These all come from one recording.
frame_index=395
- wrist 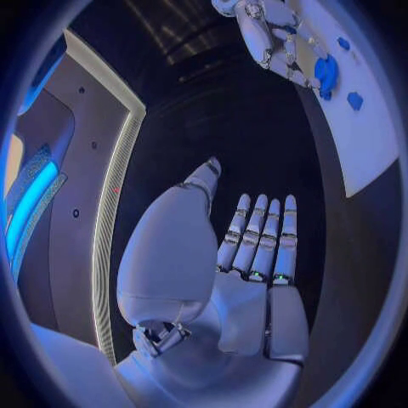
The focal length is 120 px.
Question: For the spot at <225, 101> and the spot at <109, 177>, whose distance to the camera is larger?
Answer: spot at <109, 177>

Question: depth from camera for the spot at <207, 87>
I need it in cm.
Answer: 89.1

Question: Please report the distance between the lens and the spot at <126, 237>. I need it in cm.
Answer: 92.7

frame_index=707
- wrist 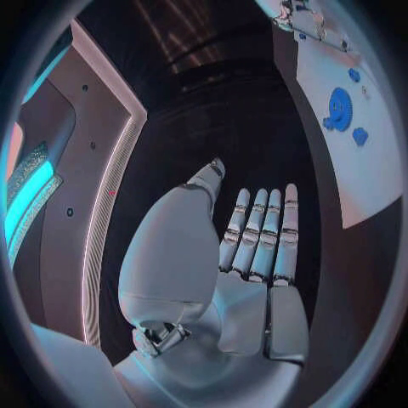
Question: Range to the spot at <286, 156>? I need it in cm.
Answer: 55.4

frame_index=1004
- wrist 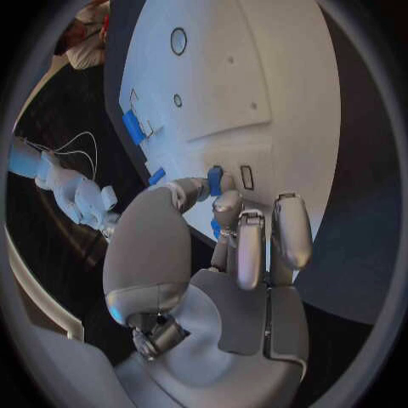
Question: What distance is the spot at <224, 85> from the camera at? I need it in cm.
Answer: 7.1

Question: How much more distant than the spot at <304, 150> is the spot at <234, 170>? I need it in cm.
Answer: 5.3

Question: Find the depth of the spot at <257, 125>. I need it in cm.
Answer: 8.0

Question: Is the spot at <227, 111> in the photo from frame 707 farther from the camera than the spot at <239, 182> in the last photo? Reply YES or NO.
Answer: YES

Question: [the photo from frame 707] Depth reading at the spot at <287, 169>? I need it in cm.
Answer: 52.9

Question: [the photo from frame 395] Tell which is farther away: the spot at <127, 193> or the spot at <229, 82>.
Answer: spot at <127, 193>

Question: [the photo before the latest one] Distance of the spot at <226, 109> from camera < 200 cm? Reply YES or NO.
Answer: YES

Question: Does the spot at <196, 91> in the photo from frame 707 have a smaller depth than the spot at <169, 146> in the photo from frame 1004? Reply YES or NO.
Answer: NO

